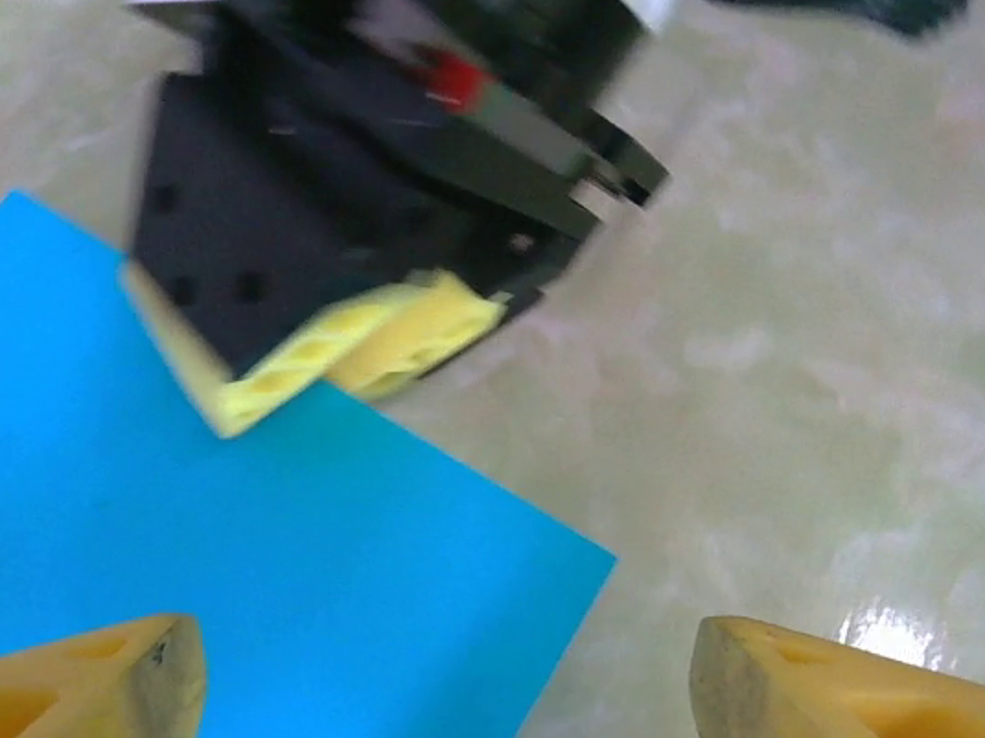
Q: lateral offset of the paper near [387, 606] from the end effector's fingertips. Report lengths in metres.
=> Left by 0.013 m
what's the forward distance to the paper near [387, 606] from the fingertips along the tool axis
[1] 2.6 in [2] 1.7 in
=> [2] 1.7 in
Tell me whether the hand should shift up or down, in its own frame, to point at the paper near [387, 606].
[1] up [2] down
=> [2] down
